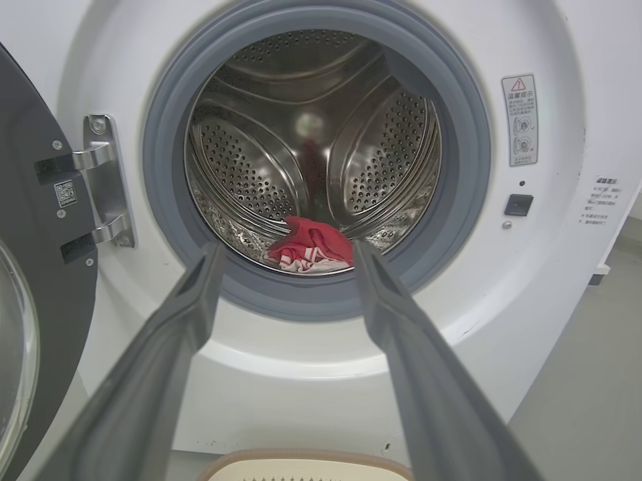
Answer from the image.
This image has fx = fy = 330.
range to the surface at (x=309, y=302) (m):
0.41
farther one between the surface at (x=519, y=292) and the surface at (x=206, y=385):
surface at (x=206, y=385)
3D distance between the surface at (x=463, y=38) and the surface at (x=616, y=326) (m):
1.06
the surface at (x=309, y=302) to the surface at (x=519, y=292) dist (m):
0.23
